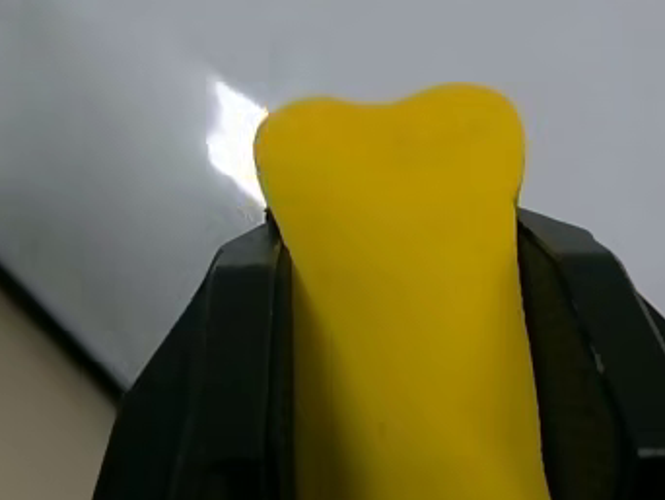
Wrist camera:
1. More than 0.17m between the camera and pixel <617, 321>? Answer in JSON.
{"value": false}
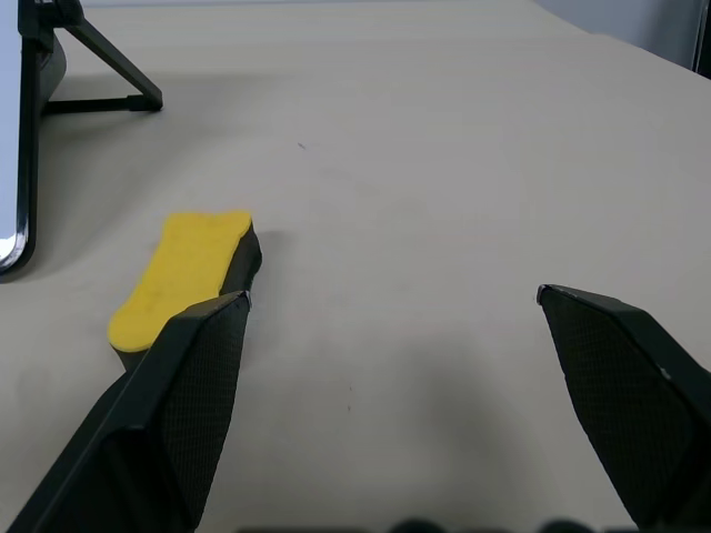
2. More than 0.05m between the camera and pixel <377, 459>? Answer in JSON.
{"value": true}
